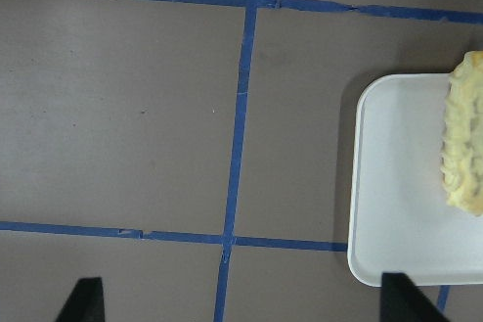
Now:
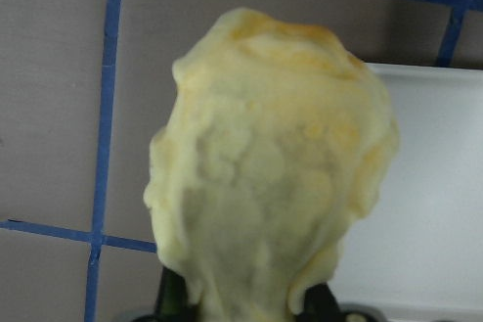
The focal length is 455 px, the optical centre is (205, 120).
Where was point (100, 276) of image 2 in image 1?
[230, 274]
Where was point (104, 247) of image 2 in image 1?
[234, 246]
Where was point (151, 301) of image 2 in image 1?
[274, 295]
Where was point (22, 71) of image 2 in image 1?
[172, 104]
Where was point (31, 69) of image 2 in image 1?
[179, 102]
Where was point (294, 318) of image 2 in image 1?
moved
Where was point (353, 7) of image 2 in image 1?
[431, 33]
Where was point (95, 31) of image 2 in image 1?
[232, 67]
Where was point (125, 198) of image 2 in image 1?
[253, 202]
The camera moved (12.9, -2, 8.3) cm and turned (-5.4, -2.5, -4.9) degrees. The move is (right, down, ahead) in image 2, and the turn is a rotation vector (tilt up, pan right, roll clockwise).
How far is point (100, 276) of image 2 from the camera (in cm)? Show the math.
Match in image 1: (230, 274)
Lens distortion: small
Without the rotation = (230, 274) rotated by (5.4, 2.5, 4.9) degrees = (238, 230)
Shift in x = 238 - 100 = 138 px
Pixels from centre = 238 - 205 = 33 px
Depth = (focal length * move right - pixels from centre * move ahead) / shift = (455 * 12.9 - 33 * 8.3) / 138 = (5869.5 - 273.9) / 138 = 5595.6 / 138 = 40.5 cm
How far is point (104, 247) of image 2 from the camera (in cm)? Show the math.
Match in image 1: (234, 246)
Lens distortion: small
Without the rotation = (234, 246) rotated by (5.4, 2.5, 4.9) degrees = (244, 204)
Shift in x = 244 - 104 = 140 px
Pixels from centre = 244 - 205 = 39 px
Depth = (focal length * move right - pixels from centre * move ahead) / shift = (455 * 12.9 - 39 * 8.3) / 140 = (5869.5 - 323.7) / 140 = 5545.8 / 140 = 39.6 cm
